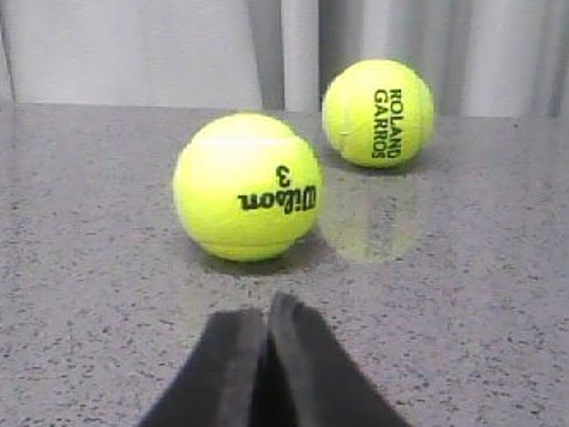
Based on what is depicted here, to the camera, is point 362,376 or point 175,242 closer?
point 362,376

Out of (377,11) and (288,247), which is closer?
(288,247)

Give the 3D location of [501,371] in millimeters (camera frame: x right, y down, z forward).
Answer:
(80, 58, 316)

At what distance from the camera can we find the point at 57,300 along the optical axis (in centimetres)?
35.9

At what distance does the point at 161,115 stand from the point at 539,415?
42.4 cm

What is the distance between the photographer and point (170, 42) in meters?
0.652

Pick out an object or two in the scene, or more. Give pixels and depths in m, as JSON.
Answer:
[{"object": "Wilson ball", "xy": [247, 184], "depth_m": 0.362}]

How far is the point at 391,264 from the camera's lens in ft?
1.310

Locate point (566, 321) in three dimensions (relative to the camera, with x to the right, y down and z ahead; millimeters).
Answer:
(116, 44, 354)

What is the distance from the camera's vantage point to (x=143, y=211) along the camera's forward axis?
45.7cm

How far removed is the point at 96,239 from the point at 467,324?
18.6 centimetres

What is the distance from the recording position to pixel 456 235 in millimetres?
435

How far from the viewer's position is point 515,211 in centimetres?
47.0

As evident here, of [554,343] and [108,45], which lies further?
[108,45]

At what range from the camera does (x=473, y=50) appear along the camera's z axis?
0.662 metres

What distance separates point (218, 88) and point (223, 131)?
29.9 centimetres

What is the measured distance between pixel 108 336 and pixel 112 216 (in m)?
0.126

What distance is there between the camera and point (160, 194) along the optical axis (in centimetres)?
48.3
